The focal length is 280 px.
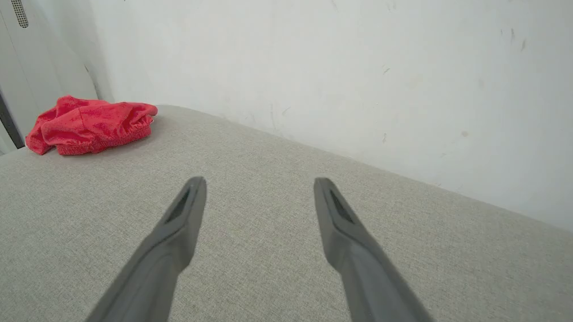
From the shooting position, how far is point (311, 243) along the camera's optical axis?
285mm

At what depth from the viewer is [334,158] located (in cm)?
45.9

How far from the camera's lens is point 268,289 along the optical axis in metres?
0.240

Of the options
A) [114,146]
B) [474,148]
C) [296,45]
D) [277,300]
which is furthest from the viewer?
[296,45]

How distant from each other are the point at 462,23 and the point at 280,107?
374 millimetres

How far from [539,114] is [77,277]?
62.4cm

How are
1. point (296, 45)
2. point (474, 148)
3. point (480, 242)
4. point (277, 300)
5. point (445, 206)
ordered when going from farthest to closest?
point (296, 45)
point (474, 148)
point (445, 206)
point (480, 242)
point (277, 300)

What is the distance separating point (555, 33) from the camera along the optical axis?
384mm

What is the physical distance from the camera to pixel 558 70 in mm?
401

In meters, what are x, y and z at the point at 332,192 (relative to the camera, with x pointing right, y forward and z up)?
(0.015, 0.098, -0.011)

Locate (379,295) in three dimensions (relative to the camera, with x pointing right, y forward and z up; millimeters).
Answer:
(20, 65, -30)

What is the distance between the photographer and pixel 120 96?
0.997m

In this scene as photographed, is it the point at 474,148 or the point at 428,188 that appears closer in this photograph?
the point at 428,188

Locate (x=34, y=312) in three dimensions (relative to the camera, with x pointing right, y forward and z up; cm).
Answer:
(-21.2, 21.7, -12.9)

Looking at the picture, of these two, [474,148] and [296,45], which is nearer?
[474,148]

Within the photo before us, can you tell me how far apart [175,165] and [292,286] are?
0.236m

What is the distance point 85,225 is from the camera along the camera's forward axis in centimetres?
28.4

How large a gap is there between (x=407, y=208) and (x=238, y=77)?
19.70 inches

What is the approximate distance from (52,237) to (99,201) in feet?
0.191

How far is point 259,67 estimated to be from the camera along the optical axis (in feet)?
2.108

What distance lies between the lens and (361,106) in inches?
22.27

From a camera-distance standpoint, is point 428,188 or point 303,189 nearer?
point 303,189

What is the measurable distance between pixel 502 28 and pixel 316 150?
318 millimetres
